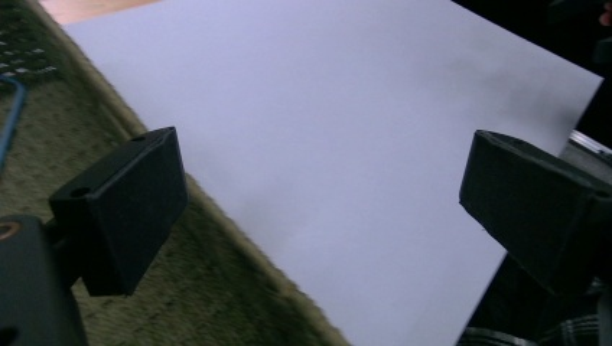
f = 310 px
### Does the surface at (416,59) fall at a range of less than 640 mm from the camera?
yep

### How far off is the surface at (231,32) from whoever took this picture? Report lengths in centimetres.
40.1

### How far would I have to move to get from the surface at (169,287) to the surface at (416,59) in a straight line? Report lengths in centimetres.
41.3

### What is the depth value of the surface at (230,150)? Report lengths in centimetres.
29.0

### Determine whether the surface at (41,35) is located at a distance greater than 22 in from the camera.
nope

